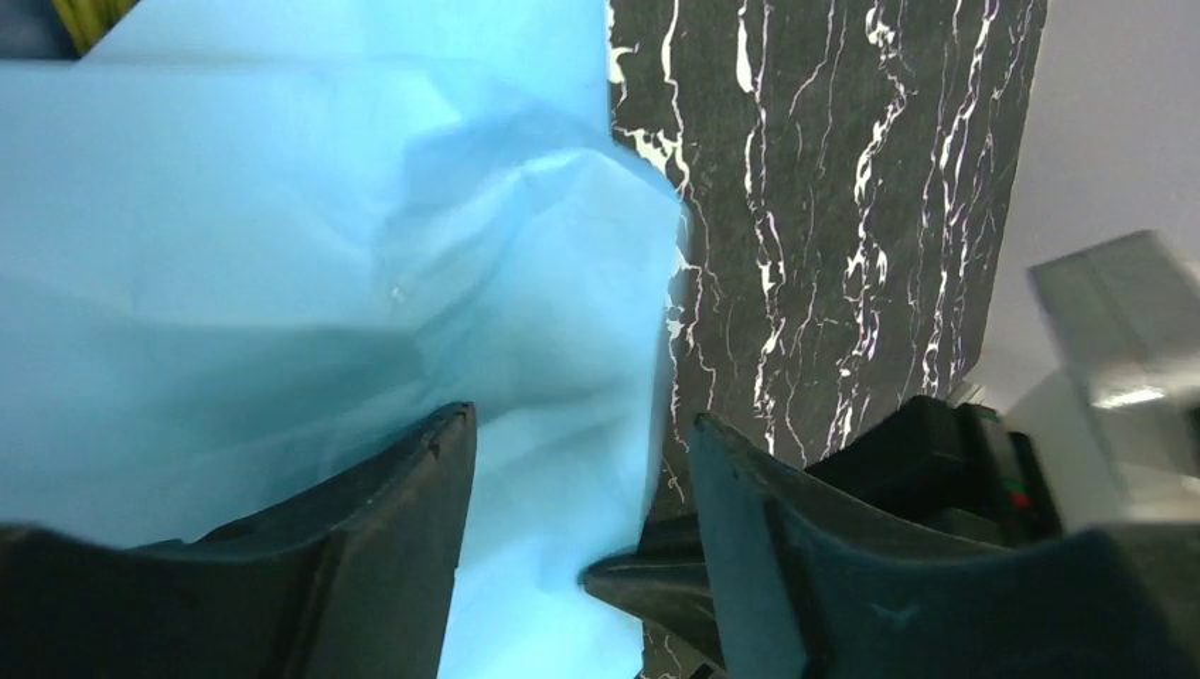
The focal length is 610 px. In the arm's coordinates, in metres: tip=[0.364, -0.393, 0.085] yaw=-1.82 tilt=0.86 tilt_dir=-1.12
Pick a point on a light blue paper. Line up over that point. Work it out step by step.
Light blue paper: at (323, 248)
Going straight down, the gripper lands at: (512, 382)
Offset right in the image: about -0.044 m
Offset up in the image: about 0.043 m
Image right, in the arm's axes = (cos(yaw), sin(yaw)) = (cos(-1.82), sin(-1.82)) = (-0.247, -0.969)
Image up, in the arm's axes = (-sin(yaw), cos(yaw)) = (0.969, -0.247)
Move = offset right * image right + offset up * image up = -0.044 * (-0.247, -0.969) + 0.043 * (0.969, -0.247) = (0.053, 0.032) m
Target = tip + move = (0.364, -0.393) + (0.053, 0.032) = (0.417, -0.361) m
Distance to move = sqrt(0.053^2 + 0.032^2) = 0.062 m
Lined up already (within 0.02 m)? 0.062 >= 0.02, so no
